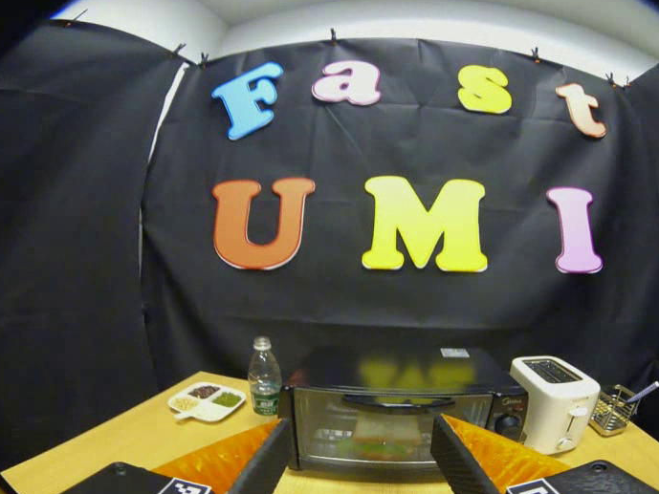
Between the small white divided dish at (x=208, y=401) and the dark bar handle at (x=398, y=401), the one that comes first in depth is the dark bar handle.
The photo places pixel (x=511, y=85) at a depth of 794 mm.
The actual distance between pixel (x=516, y=345) and pixel (x=244, y=95) is close to 1232 mm.
The estimated depth of pixel (x=516, y=345) from the camera is 664 mm.
